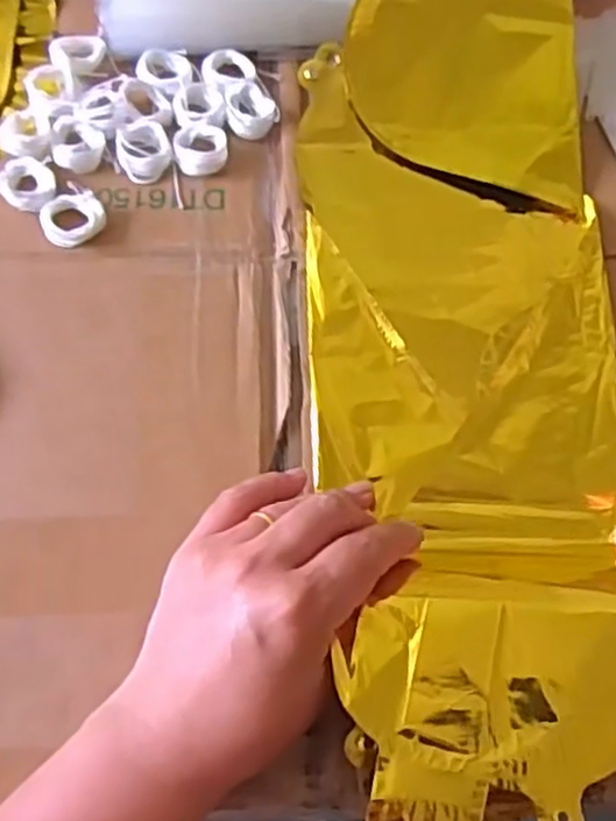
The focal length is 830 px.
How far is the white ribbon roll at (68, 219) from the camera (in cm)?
40.0
